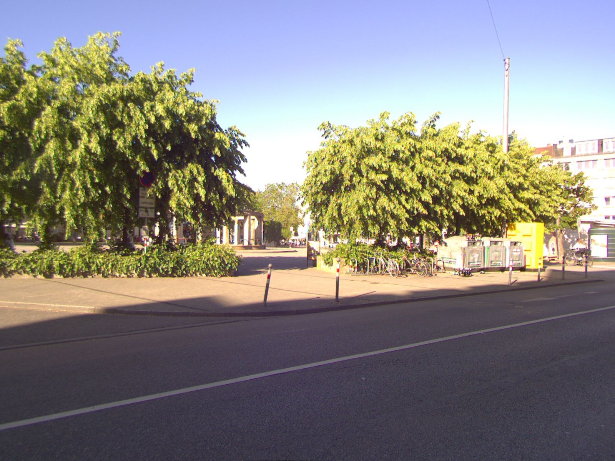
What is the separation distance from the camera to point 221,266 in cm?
1390

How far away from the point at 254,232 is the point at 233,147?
2233 centimetres

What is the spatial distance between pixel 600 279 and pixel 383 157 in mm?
10009

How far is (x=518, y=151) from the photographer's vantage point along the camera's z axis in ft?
69.1

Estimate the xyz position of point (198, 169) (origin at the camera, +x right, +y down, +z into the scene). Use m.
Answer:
(-3.82, -2.04, 13.03)

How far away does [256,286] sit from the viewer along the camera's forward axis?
11434 millimetres

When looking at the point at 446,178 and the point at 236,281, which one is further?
the point at 446,178

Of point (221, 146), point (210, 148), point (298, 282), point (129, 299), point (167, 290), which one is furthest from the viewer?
point (221, 146)

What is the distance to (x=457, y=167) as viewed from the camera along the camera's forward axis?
17867mm

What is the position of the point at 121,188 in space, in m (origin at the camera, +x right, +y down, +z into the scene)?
(-6.08, -1.33, 12.06)

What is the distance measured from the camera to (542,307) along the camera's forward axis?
8934mm

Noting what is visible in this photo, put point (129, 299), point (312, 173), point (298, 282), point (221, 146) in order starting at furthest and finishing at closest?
point (312, 173)
point (221, 146)
point (298, 282)
point (129, 299)

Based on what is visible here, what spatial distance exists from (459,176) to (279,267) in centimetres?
959

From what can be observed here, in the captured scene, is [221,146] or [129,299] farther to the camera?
[221,146]

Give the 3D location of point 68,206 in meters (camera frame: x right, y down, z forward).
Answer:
(-7.43, -0.72, 11.34)

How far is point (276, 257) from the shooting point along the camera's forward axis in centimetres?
2299

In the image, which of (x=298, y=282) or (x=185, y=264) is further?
(x=185, y=264)

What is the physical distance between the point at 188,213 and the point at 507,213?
1615cm

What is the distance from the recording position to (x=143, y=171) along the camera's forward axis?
13199 mm

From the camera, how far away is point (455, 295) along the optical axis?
11.2 metres

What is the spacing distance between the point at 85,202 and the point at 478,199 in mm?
17441

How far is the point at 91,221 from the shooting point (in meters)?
12.4

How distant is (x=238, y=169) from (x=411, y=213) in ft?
26.6
